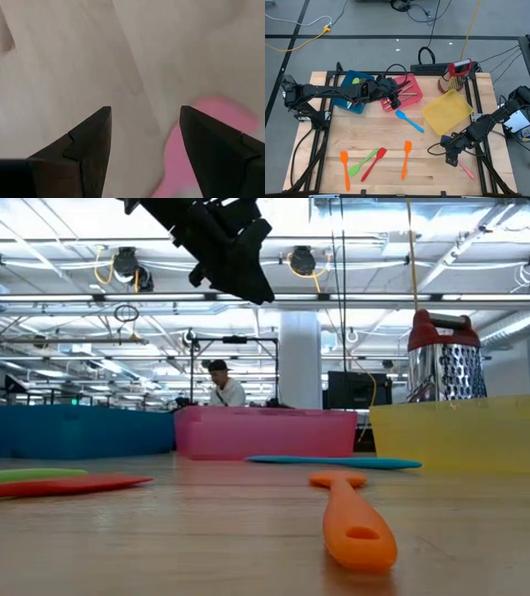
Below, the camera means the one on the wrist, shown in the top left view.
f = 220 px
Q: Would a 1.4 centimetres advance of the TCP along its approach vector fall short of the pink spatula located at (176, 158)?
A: yes
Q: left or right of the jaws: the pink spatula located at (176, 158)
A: right
